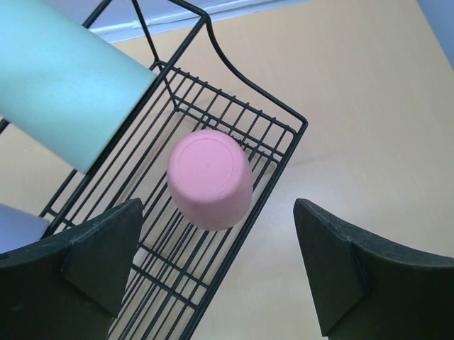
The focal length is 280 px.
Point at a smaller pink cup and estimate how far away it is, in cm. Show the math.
Position in the image: (208, 169)
Edge pixels: (170, 191), (249, 169)
Apparent size = √((249 - 170)² + (191 - 169)²) = 82 px
Real size ≈ 5.7 cm
Depth = focal length · real size / apparent size = 280 · 5.7 / 82 = 19.5 cm
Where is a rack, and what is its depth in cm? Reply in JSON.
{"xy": [181, 263], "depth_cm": 40.2}
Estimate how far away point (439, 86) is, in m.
0.480
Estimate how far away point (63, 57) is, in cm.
15.4
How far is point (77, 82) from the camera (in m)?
0.156
